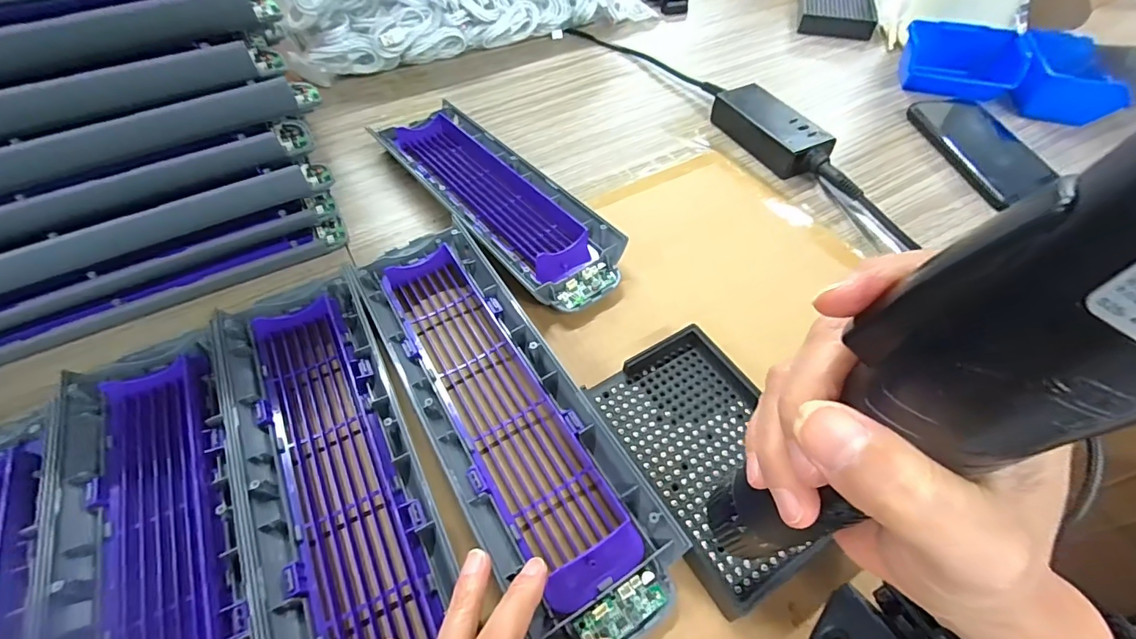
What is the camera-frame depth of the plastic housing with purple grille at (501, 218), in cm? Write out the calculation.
Edges: (385, 127), (606, 295)
Actual span across the view: about 23.0 cm
Span in the image = sqrt((606 - 385)^2 + (295 - 127)^2) = 278 px
Focal length: about 480 px
Distance from the camera = focal length * actual span / span in the image = 480 * 23.0 / 278 = 39.7 cm
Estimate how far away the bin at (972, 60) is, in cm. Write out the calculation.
Edges: (902, 53), (1027, 71)
Actual span across the view: about 14.0 cm
Span in the image = sqrt((1027 - 902)^2 + (71 - 53)^2) = 126 px
Distance from the camera = focal length * actual span / span in the image = 480 * 14.0 / 126 = 53.3 cm
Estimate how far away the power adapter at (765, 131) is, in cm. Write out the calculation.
Edges: (728, 90), (827, 157)
Actual span across the view: about 11.5 cm
Span in the image = sqrt((827 - 728)^2 + (157 - 90)^2) = 120 px
Distance from the camera = focal length * actual span / span in the image = 480 * 11.5 / 120 = 46.0 cm
